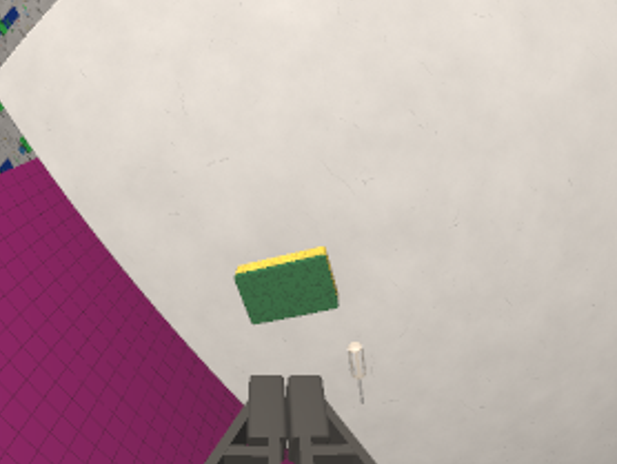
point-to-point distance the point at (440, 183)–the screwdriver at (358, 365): 0.219m
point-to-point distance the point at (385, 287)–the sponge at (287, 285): 0.106m
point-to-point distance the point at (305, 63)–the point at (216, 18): 0.090m
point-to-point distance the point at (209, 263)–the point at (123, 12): 0.272m
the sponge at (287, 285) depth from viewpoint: 0.406m
